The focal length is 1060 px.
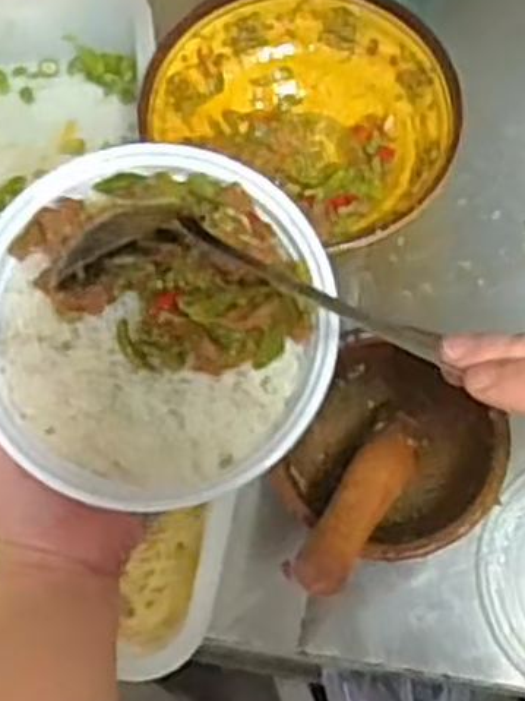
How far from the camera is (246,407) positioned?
0.50 m

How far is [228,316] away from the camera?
0.48 metres

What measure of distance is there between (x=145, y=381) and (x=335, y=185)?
1.126 ft

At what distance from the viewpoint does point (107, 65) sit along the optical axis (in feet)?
2.85

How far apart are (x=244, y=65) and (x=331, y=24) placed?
0.241ft

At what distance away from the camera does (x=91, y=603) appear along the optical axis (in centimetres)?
49.2

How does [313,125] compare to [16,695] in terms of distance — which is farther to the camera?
[313,125]

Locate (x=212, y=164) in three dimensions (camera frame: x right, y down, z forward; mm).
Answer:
(-23, -89, 513)

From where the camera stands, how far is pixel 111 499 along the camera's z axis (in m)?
0.49

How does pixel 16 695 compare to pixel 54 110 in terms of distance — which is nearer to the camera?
pixel 16 695

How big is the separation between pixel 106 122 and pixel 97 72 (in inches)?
1.72

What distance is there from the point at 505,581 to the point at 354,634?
0.11m

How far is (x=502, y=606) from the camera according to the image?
27.74 inches

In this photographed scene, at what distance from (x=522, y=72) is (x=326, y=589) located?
17.81 inches

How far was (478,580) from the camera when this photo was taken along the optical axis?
2.330ft

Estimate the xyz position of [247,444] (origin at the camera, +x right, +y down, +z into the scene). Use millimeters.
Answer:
(-6, 42, 487)

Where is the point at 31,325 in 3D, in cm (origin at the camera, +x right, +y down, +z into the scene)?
(-10.7, -1.2, 51.1)

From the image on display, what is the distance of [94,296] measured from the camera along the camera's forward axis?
19.49 inches

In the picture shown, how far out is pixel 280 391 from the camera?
1.659ft

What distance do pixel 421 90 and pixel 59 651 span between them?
0.49 meters
